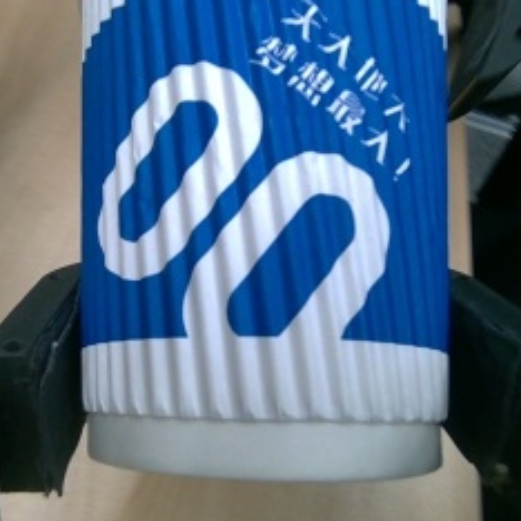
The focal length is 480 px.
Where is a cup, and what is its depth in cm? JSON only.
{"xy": [261, 223], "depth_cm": 5.9}
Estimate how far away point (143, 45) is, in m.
0.064
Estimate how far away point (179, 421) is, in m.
0.061
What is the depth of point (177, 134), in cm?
6.1
